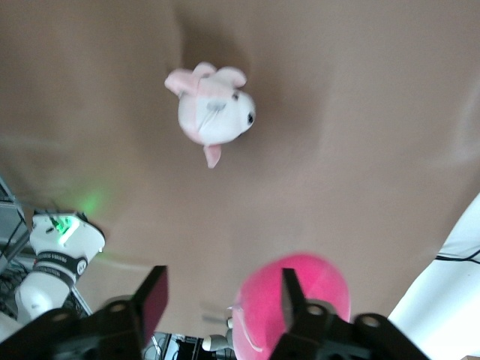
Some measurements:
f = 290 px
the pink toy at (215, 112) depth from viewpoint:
42.0 cm.
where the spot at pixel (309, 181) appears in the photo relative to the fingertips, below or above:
Above.
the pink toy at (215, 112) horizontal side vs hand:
Left.
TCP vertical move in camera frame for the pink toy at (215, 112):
Up.
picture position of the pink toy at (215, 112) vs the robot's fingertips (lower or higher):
Higher.
